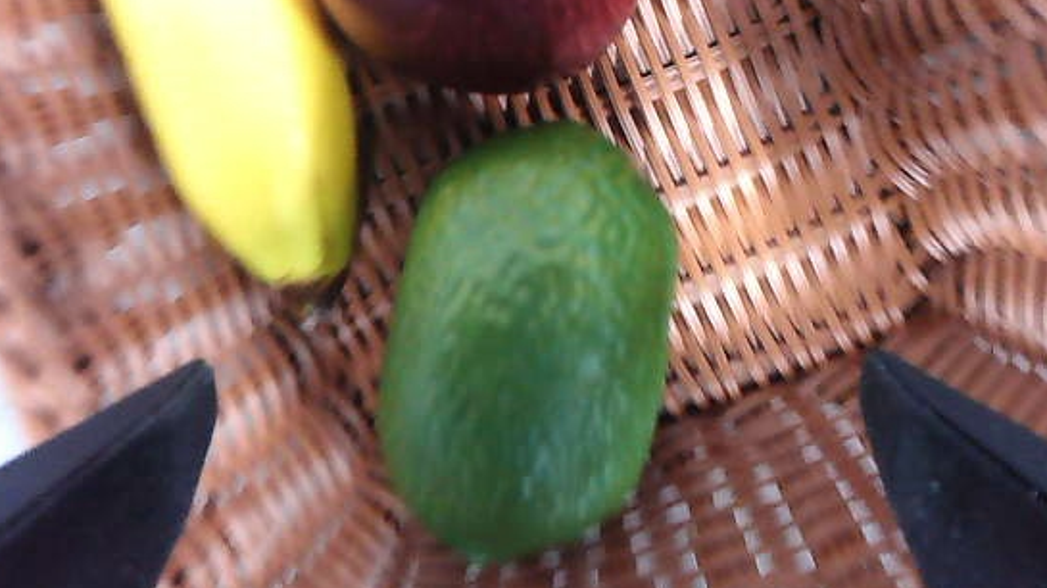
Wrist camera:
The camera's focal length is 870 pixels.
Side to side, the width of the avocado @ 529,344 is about 2.0 in.
